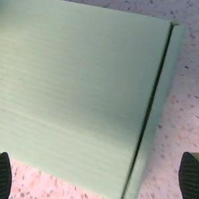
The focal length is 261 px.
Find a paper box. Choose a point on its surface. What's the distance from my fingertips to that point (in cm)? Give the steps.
Where the fingertips would meet: at (94, 166), depth ~ 9.3 cm
Paper box: at (57, 94), depth ~ 15.5 cm
Ahead = object depth - fingertip depth = 15.5 - 9.3 = 6.2 cm
Right of the fingertips ~ -2.1 cm
Down from the fingertips ~ -2.0 cm
Total distance = sqrt(ahead**2 + right**2 + down**2) = sqrt(6.2**2 + (-2.1)**2 + (-2.0)**2) = 6.8 cm
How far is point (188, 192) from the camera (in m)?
0.09
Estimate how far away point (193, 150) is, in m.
0.16
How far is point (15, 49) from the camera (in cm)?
16.9
